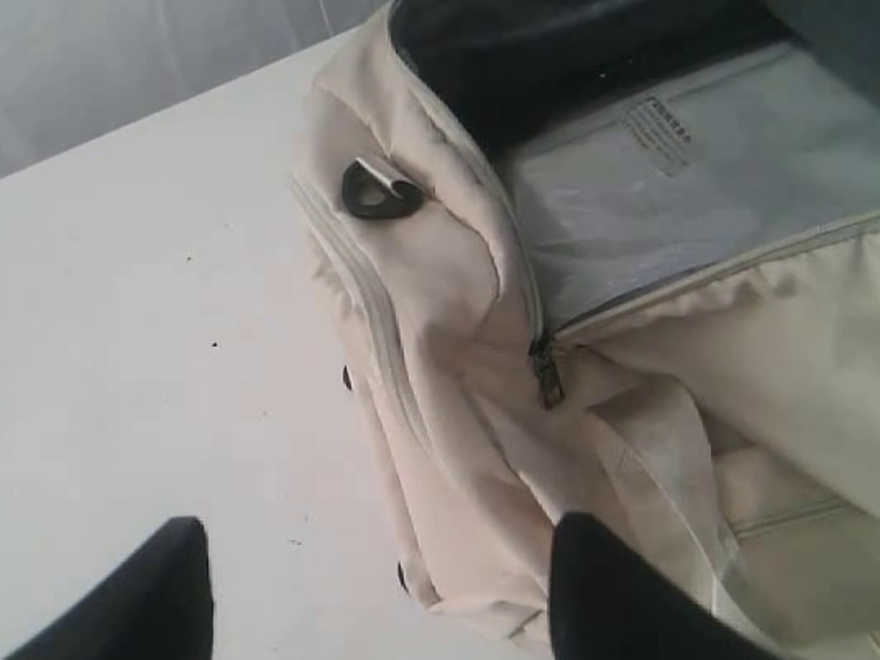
* **camera-to-small printed label distance (cm):** 45.0
* **width across the small printed label (cm):** 2.6
